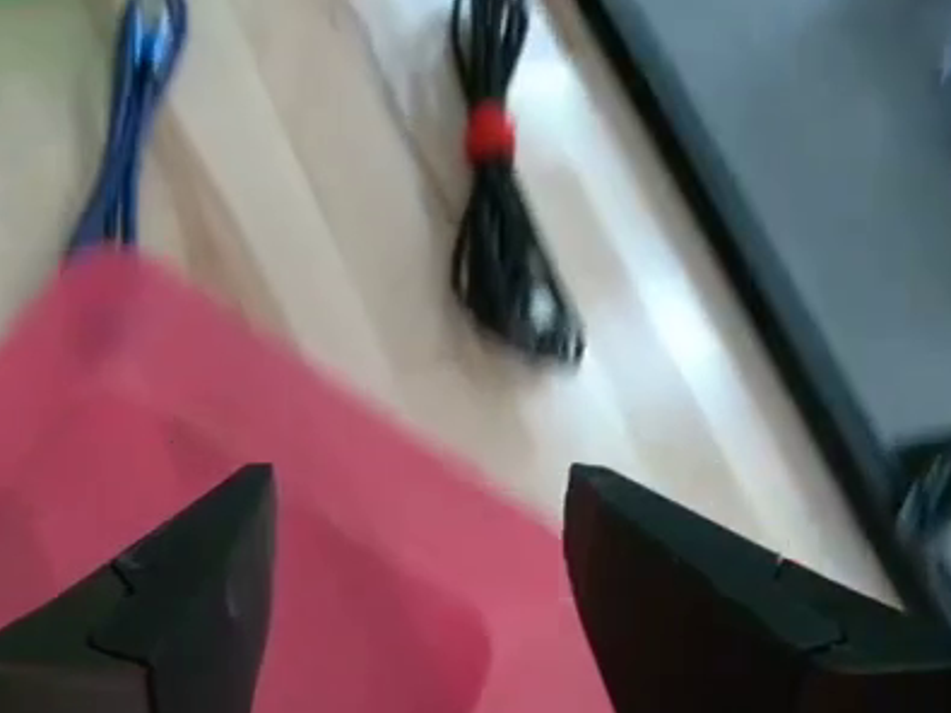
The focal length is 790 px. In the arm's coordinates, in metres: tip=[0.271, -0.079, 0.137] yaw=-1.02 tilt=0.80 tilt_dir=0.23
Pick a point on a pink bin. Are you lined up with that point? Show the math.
Pink bin: pixel (114, 461)
Spot straight below the gripper: (240, 608)
Gap right in the picture ≈ -0.043 m
Gap up in the picture ≈ 0.043 m
Picture right, in the arm's axes = (cos(yaw), sin(yaw)) = (cos(-1.02), sin(-1.02)) = (0.523, -0.852)
Picture up, in the arm's axes = (-sin(yaw), cos(yaw)) = (0.852, 0.523)
Move = gap right × picture right + gap up × picture up = -0.043 × (0.523, -0.852) + 0.043 × (0.852, 0.523) = (0.014, 0.059) m
New position = tip + move = (0.271, -0.079) + (0.014, 0.059) = (0.285, -0.020) m
Distance to move = √(0.014² + 0.059²) = 0.061 m
Lined up (within 0.02 m)? 0.061 ≥ 0.02, so no
